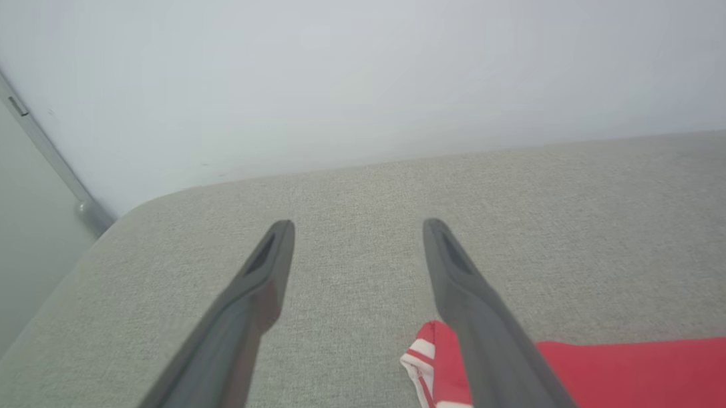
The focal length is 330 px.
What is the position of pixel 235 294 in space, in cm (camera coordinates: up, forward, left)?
(-2.1, 7.6, 3.0)

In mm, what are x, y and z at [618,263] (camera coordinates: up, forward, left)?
(-48, 249, -204)

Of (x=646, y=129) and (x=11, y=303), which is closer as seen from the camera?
(x=11, y=303)

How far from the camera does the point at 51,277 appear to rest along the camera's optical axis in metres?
0.60

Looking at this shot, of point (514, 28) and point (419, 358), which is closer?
point (419, 358)

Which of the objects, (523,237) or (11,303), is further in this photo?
(11,303)

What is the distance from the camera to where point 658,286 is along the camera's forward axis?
229mm

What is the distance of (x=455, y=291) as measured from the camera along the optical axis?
0.255ft

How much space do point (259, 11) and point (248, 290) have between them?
1.731 feet

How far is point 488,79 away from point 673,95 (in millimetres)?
352

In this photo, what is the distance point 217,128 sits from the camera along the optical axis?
60.0 centimetres

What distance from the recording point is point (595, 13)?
0.48 m

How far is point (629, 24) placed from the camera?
0.49 meters

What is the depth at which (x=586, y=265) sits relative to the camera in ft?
0.83

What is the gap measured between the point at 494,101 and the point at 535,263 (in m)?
0.39

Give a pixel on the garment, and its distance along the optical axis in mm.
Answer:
(666, 389), 167 mm

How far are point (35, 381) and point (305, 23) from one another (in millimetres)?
514

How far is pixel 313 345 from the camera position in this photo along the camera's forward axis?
0.764 ft
